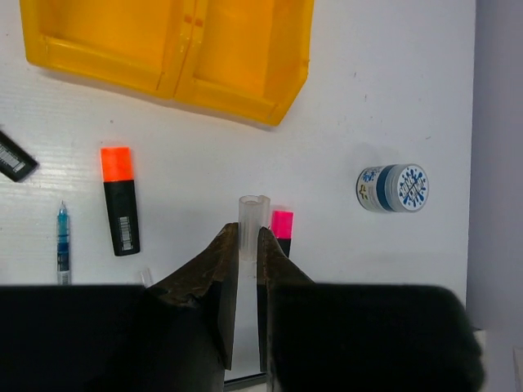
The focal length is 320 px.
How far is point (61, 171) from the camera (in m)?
0.29
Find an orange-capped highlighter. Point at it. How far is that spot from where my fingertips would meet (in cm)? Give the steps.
Where the fingertips would meet: at (248, 234), depth ≈ 14.9 cm
Orange-capped highlighter: at (119, 201), depth ≈ 30.3 cm
Ahead = object depth − fingertip depth = 30.3 − 14.9 = 15.4 cm
Right of the fingertips ≈ -12.8 cm
Down from the fingertips ≈ -1.4 cm
Distance = √(ahead² + right² + down²) = √(15.4² + (-12.8)² + (-1.4)²) = 20.1 cm
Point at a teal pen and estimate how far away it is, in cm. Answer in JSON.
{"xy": [63, 242], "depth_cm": 29.0}
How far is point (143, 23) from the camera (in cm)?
32.5
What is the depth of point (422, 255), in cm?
52.4
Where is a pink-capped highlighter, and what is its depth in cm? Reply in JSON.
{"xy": [282, 221], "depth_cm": 38.5}
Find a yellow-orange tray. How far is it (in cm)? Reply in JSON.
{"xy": [245, 97], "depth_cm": 33.1}
